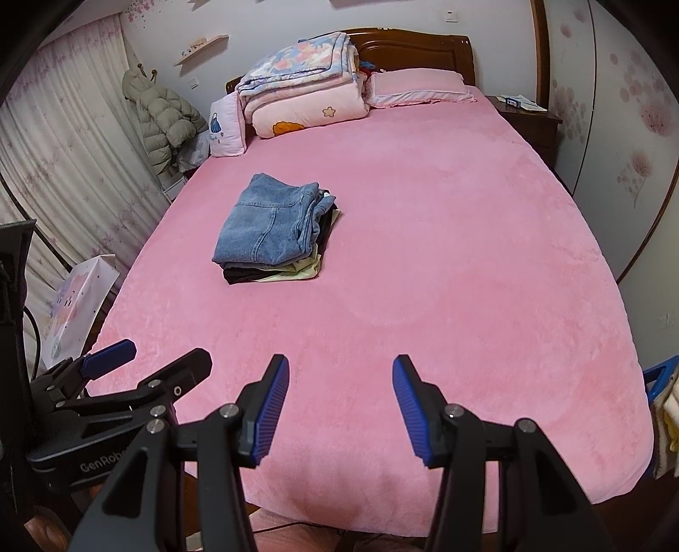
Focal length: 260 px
Which is farther from the spot the photo was taken from, point 338,399 or point 393,257?

point 393,257

Point 437,171 nearer to the lens than point 510,406? (Y/N)

N

Tell me the distance from the viewpoint to point 416,211. In centimetres, please. Just the number.

63.2

What's the z-distance of point 405,175 from the camera, in centimetres? Just the number.

73.8

What's the camera depth reading for point 248,80, in centimetres? Just the number.

96.9

